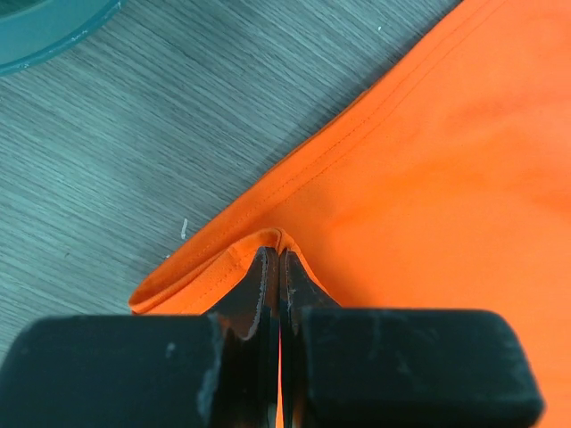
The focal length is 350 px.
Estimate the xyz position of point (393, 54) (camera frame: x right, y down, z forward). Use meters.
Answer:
(0.057, -0.085, 0.184)

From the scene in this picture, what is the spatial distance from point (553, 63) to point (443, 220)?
0.359ft

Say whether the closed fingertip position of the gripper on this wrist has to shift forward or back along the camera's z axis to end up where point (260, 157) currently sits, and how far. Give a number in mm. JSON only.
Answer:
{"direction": "forward", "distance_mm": 34}

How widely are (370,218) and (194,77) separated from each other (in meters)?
0.121

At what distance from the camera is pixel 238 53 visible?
171mm

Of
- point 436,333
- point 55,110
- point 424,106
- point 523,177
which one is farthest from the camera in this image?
point 523,177

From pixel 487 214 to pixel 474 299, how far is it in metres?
0.060

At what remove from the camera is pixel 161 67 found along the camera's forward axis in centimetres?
16.5

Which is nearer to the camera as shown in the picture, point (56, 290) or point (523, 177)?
point (56, 290)

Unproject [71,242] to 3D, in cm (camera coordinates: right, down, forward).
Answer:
(-10.8, 1.4, 17.5)

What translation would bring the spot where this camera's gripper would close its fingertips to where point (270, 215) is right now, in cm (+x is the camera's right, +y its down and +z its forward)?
(-0.5, -1.9, 4.2)

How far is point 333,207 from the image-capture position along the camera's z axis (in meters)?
0.196

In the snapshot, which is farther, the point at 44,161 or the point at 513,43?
the point at 513,43

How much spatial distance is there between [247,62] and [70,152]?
9.6 cm

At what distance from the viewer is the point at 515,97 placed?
20.1cm

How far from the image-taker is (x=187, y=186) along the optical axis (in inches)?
7.08

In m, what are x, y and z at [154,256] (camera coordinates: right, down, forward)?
(-0.070, 0.021, 0.185)

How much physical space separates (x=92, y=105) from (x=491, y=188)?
0.740 feet

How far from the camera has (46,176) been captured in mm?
167

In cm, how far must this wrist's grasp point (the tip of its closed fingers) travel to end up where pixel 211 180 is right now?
6.0

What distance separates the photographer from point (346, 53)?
0.180 m

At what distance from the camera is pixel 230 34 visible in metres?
0.168

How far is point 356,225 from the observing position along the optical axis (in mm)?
203

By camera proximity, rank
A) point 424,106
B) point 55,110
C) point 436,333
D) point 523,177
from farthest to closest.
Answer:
point 523,177, point 424,106, point 55,110, point 436,333

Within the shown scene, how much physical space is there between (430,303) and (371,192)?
9.1 cm

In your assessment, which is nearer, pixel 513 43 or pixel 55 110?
pixel 55 110

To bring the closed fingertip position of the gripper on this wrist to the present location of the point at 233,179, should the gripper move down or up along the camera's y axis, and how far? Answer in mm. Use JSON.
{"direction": "up", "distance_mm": 37}
